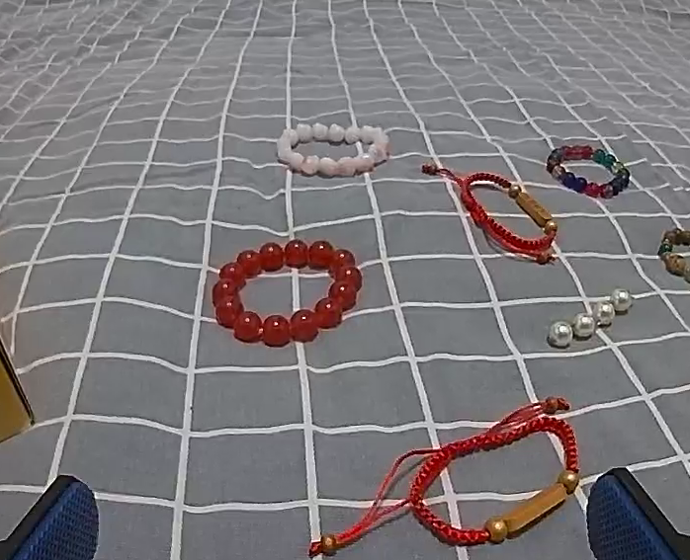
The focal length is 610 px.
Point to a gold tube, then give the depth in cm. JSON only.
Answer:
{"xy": [538, 510], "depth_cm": 19.5}

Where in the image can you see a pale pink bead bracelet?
(334, 149)

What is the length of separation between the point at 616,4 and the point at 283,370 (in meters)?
0.95

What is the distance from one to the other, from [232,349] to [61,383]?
0.08 meters

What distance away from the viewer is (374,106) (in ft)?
1.58

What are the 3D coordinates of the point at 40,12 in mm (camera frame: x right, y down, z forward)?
(-497, -448, 840)

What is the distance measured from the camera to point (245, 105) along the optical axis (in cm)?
47.7

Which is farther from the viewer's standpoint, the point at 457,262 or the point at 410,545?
the point at 457,262

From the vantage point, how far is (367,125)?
43.9 centimetres

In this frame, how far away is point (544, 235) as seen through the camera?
339 millimetres

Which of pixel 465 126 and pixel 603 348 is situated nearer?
pixel 603 348

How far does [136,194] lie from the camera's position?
1.185 ft

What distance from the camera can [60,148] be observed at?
42.4 cm

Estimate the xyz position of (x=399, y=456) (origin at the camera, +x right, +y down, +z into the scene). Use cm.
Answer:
(2.1, 6.6, 22.2)

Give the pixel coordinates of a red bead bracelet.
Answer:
[288,290]

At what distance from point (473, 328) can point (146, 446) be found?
0.16m

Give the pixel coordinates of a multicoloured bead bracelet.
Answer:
(587, 171)

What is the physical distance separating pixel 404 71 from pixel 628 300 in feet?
1.17

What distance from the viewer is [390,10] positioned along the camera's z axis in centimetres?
77.8

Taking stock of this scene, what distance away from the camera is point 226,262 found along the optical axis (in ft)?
1.05

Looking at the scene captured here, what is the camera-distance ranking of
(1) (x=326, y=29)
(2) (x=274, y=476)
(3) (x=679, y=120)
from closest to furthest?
(2) (x=274, y=476) < (3) (x=679, y=120) < (1) (x=326, y=29)

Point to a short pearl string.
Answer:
(587,317)
